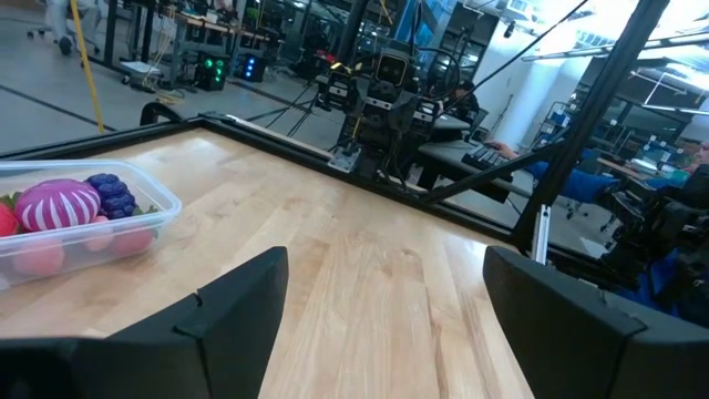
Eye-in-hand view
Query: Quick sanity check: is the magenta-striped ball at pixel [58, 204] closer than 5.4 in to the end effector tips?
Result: nope
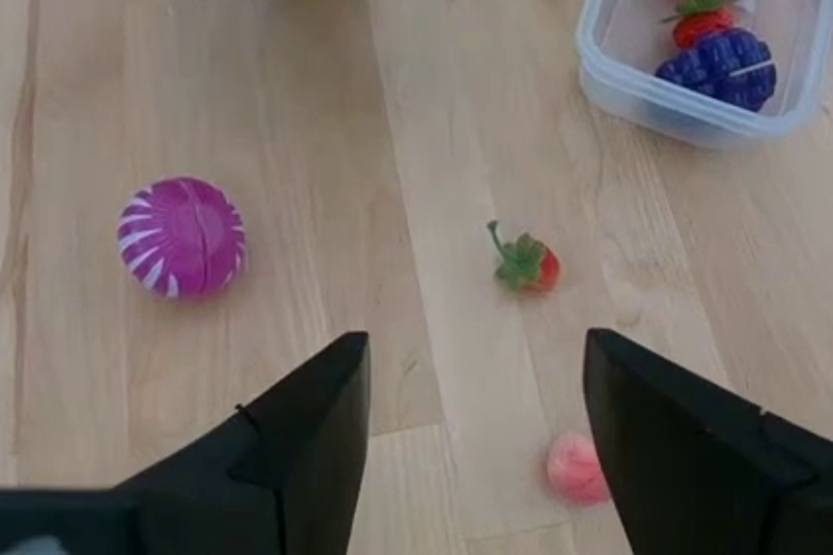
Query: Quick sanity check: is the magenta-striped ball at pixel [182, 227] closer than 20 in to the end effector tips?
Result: yep
